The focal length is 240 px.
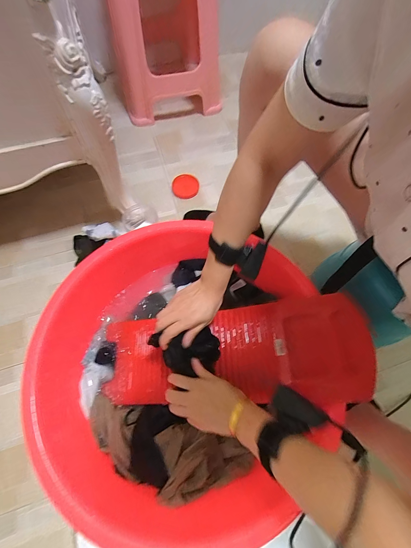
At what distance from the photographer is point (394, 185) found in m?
0.264

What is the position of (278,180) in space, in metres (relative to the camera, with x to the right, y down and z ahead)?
(0.110, -0.142, 0.368)

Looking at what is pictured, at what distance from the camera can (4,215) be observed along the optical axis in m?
0.784

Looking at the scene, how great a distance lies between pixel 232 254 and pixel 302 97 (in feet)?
0.785

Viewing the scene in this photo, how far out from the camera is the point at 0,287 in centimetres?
71.6

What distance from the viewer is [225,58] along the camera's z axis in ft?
3.636

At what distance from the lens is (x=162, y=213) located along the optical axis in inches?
31.62

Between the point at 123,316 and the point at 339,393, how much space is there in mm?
505

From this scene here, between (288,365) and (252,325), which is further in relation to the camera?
(252,325)

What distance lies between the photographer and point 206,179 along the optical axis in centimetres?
87.2

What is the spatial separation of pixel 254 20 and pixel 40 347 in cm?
153.6

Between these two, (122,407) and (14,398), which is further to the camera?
(14,398)

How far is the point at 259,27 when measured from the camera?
1.140 meters

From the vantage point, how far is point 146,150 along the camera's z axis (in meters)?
0.928

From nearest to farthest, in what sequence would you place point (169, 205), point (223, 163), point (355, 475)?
point (355, 475), point (169, 205), point (223, 163)

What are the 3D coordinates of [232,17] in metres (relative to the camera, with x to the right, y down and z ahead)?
(0.111, -1.054, 0.999)

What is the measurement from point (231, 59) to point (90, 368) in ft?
4.634

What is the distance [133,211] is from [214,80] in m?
0.681

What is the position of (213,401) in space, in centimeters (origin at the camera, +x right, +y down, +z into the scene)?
(1.2, 19.9, 37.8)

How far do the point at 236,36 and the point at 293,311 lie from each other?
4.131 feet

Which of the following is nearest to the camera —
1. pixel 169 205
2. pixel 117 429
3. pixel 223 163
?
pixel 117 429

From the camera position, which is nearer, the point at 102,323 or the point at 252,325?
the point at 252,325

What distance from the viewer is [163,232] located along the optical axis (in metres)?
0.578
